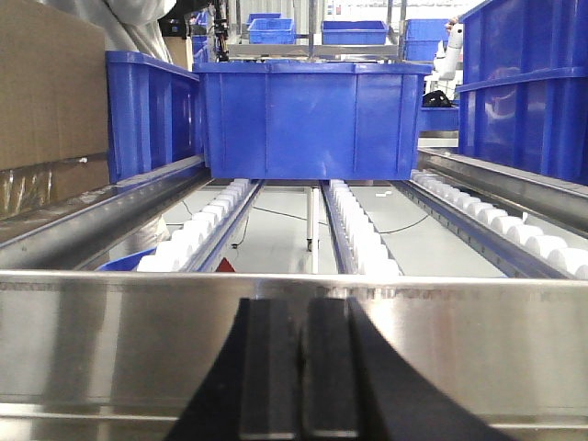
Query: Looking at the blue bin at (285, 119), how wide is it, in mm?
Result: Roughly 171 millimeters.
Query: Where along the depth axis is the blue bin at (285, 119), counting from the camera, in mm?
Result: Roughly 684 millimeters.
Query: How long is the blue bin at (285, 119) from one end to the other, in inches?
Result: Roughly 12.4 inches.
